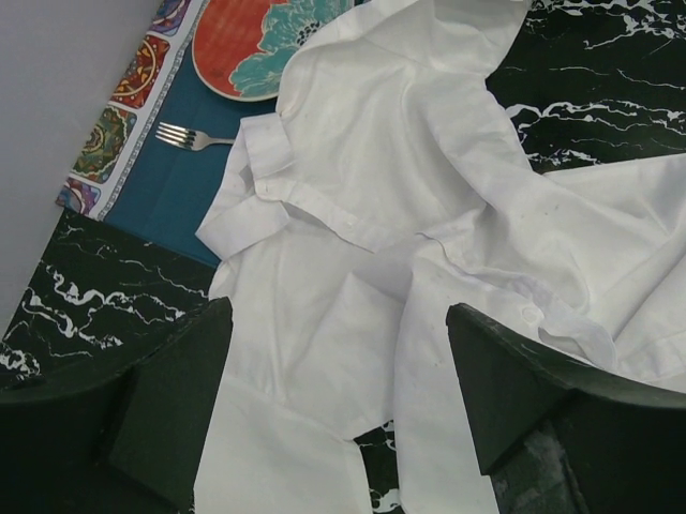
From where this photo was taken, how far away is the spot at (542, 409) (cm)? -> Around 7.9 centimetres.
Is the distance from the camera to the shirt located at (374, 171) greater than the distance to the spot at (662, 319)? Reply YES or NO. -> YES.
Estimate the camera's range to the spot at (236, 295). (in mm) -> Around 425 millimetres.
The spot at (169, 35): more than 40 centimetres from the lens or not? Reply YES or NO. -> YES.
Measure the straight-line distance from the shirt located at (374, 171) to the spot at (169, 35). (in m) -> Around 0.385 metres.
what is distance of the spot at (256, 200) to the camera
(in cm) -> Around 43.2 centimetres.
